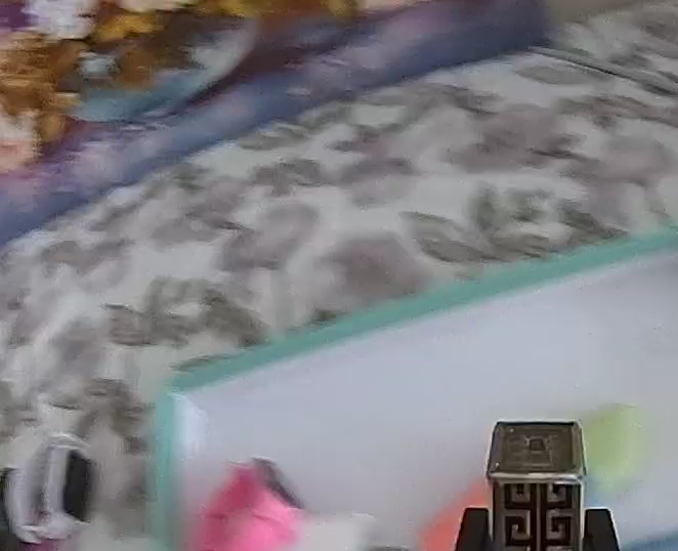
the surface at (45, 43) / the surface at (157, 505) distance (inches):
13.9
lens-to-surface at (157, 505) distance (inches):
10.9
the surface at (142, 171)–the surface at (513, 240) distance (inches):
12.6
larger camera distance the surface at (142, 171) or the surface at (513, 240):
surface at (142, 171)
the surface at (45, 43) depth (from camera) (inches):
16.9
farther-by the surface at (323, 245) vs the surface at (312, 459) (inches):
3.4
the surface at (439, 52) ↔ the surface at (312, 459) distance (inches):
11.8
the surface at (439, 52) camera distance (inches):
17.3
